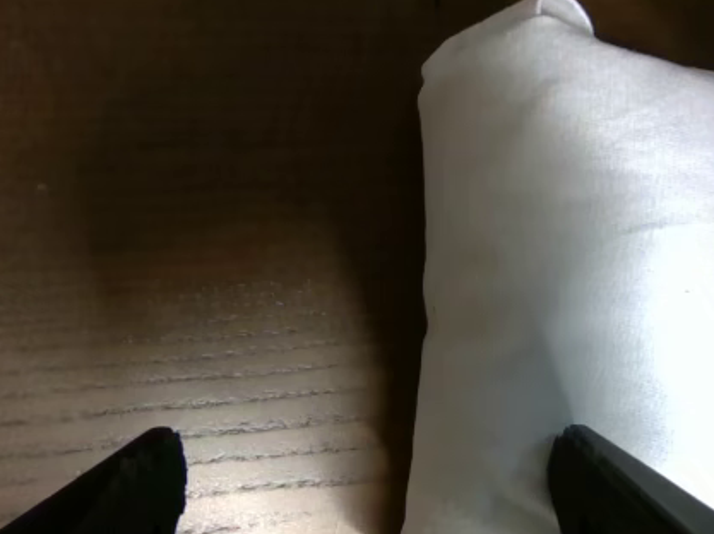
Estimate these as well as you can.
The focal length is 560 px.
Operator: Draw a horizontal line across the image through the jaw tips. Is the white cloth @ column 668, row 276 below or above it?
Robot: above
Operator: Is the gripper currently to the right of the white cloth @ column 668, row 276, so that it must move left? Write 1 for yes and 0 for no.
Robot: 0
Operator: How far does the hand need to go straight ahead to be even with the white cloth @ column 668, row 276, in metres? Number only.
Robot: 0.03
